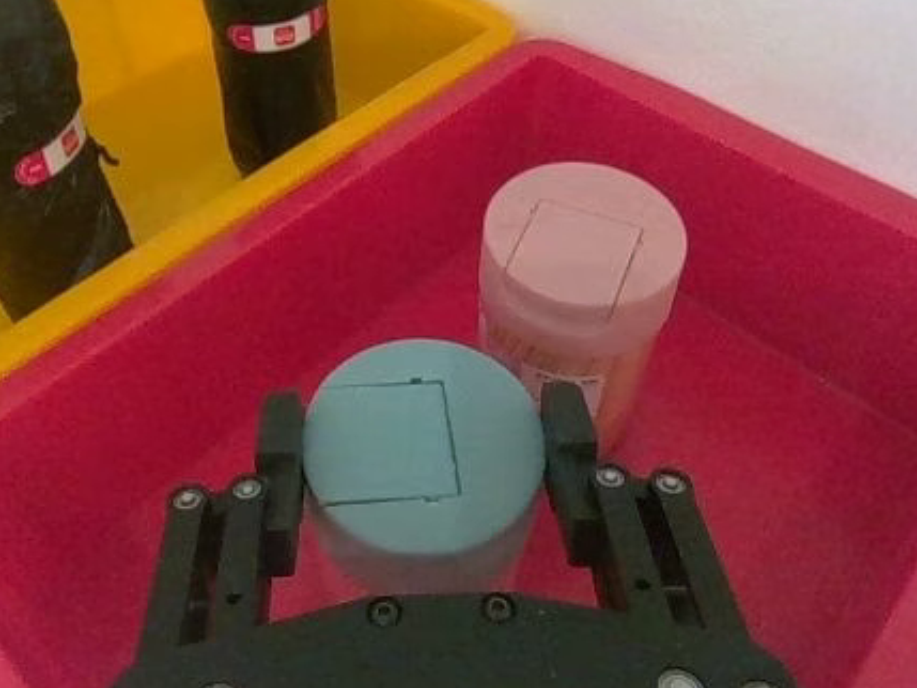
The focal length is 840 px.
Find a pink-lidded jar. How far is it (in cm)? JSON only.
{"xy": [584, 242], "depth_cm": 20.4}
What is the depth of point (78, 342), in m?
0.202
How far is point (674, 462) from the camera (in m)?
0.248
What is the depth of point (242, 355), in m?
0.241
